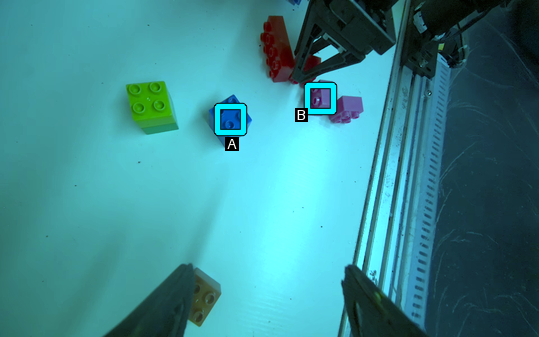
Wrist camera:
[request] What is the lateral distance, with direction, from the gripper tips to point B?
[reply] 66 millimeters to the right.
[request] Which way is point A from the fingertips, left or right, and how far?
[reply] 37 millimeters to the left.
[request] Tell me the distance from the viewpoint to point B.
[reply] Around 235 millimeters.
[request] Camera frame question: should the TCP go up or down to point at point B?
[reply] Up.
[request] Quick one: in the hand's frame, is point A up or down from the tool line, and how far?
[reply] 43 millimeters up.
